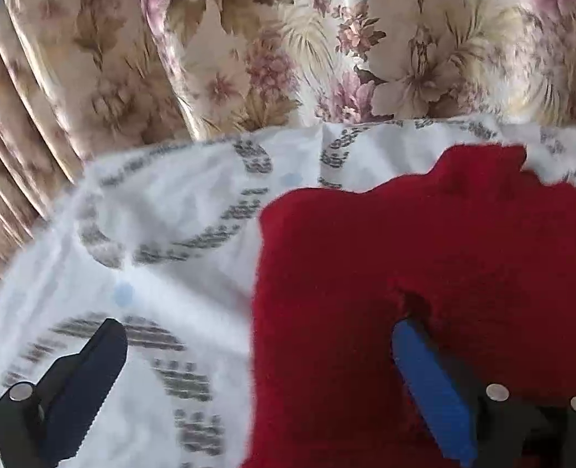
what depth is the point at <404, 419> at
Measure in inches.
Answer: Roughly 4.0 in from the viewpoint.
what depth is the point at <410, 341> at
Measure in inches.
Answer: Around 4.0 in.
Let me know the depth of the point at <374, 280>. Measure in inches.
Answer: Roughly 5.4 in.
Give me the difference in range between the point at <115, 224> and the point at <395, 217>, the first being farther. Measure in inches.
Answer: Roughly 2.9 in.
I need to know: is the point at <518, 30> over 6 in from the camera?
Answer: yes
Quick one: depth of the point at <500, 359> (inches)?
Answer: I'd say 4.3 in.
